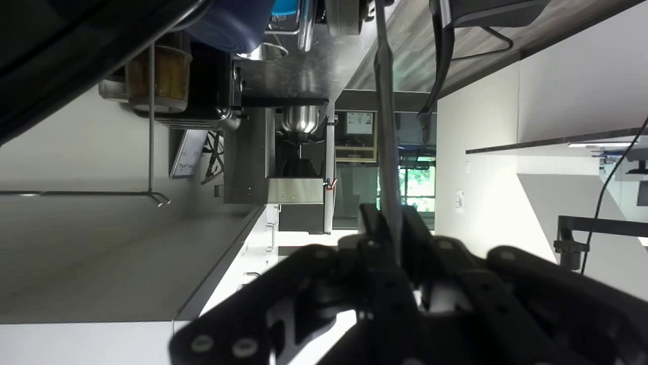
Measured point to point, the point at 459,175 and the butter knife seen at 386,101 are 542.4 cm apart.
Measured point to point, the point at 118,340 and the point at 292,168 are 143.0 cm apart.
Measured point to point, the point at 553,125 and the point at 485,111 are 122.0 cm apart.
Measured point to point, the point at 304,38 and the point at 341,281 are 22.7 cm apart.
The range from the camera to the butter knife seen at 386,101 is 17.1 cm.
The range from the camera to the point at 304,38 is 29.3 cm.
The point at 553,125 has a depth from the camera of 335.8 cm.
